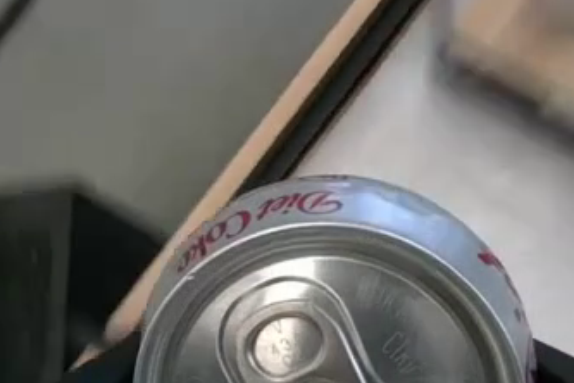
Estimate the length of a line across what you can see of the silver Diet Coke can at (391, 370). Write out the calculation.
Real size ≈ 6.1 cm
Endpoints: (135, 370), (535, 370)
Size in pixels = 535 - 135 = 400 px
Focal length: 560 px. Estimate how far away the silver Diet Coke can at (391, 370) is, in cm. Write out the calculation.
Depth = focal length * real size / size in pixels = 560 * 6.1 / 400 = 8.5 cm
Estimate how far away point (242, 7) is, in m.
1.387
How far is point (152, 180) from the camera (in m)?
1.325
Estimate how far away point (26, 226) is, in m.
0.703
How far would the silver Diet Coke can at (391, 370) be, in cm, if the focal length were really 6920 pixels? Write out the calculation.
Depth = focal length * real size / size in pixels = 6920 * 6.1 / 400 = 105.5 cm
